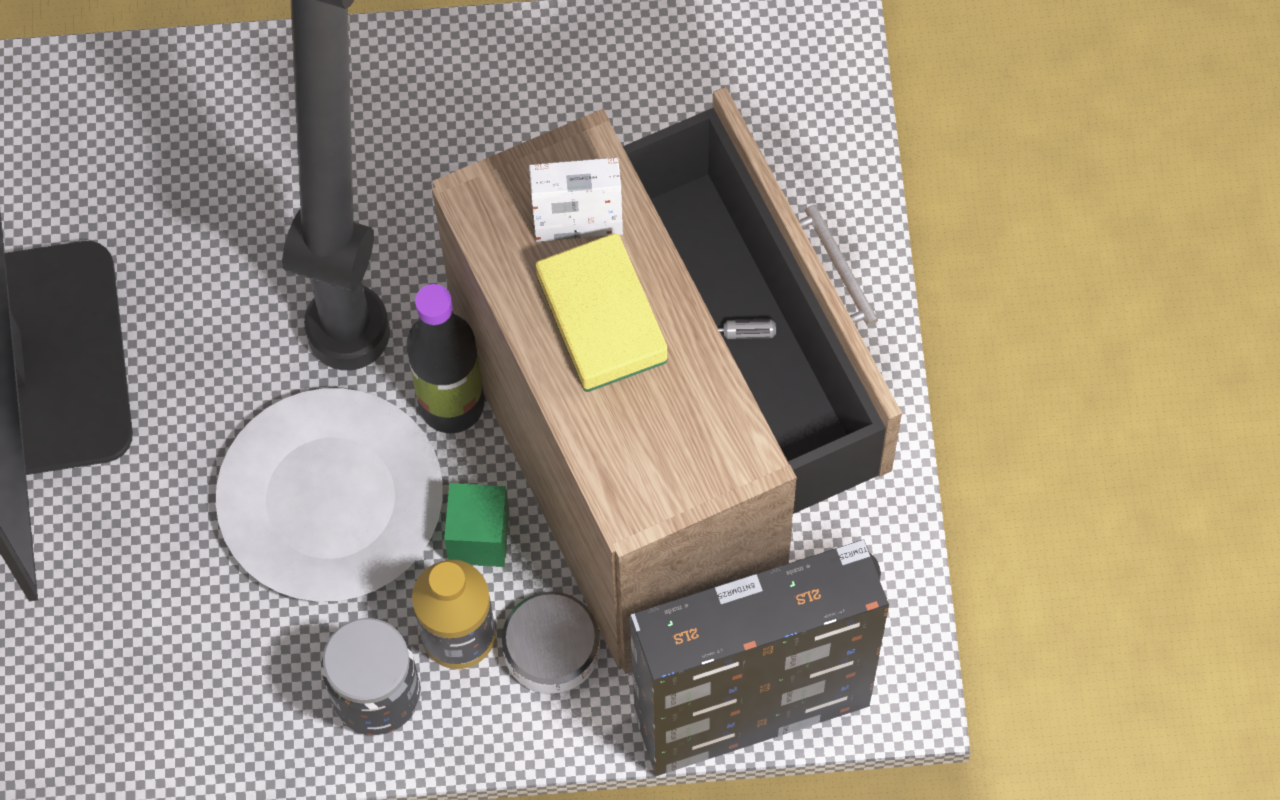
- the box near (576, 199) depth estimate: 255 cm.
- the jar near (371, 676) depth estimate: 270 cm.
- the block near (477, 524) depth estimate: 279 cm.
- the spot at pixel (1087, 459) depth estimate: 354 cm.
